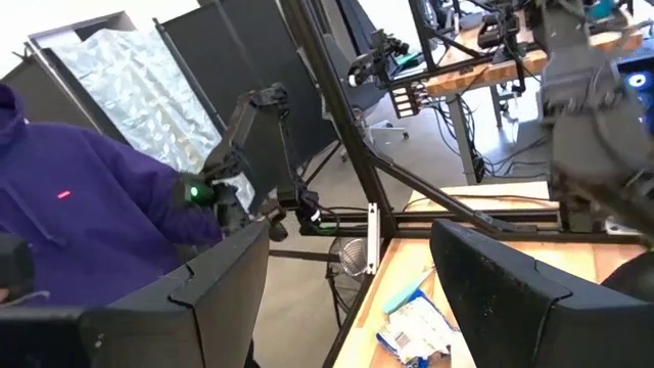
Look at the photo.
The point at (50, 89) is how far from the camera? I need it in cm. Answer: I'd estimate 181.4 centimeters.
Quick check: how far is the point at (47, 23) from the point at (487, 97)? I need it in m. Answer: About 3.882 meters, straight-line.
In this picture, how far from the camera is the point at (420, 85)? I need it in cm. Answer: Estimated at 176.2 centimeters.
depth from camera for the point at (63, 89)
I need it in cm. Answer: The depth is 179.6 centimeters.
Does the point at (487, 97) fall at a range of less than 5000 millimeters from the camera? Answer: Yes
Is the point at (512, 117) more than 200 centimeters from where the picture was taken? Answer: Yes
